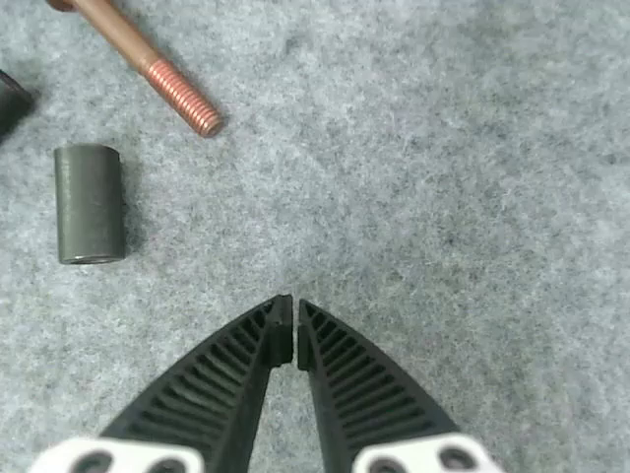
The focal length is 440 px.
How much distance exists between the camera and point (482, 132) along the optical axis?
5.62 inches

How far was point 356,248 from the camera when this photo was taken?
0.459 feet

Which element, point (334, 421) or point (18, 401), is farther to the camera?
point (18, 401)

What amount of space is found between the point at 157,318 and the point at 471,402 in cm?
10.0

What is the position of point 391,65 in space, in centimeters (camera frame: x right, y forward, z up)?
(2.2, 14.5, 5.6)

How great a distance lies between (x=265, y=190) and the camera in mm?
142

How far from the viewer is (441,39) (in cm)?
14.6

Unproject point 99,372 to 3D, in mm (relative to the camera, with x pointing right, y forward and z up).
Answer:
(-69, 138, -42)

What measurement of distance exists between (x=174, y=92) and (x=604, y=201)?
0.454 feet

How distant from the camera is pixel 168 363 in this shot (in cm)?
13.7

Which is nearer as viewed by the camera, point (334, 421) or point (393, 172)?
point (334, 421)

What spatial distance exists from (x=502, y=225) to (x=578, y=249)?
0.079 feet

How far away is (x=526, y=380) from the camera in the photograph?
13.5 centimetres

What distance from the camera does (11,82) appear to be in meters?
0.137

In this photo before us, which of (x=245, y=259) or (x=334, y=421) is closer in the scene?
(x=334, y=421)

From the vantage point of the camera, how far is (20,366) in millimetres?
138

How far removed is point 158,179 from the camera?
143 mm

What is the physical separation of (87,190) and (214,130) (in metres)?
0.042

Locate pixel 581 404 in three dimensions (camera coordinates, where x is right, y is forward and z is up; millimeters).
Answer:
(77, 134, -50)

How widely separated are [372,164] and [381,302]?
44mm

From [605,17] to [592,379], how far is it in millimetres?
117
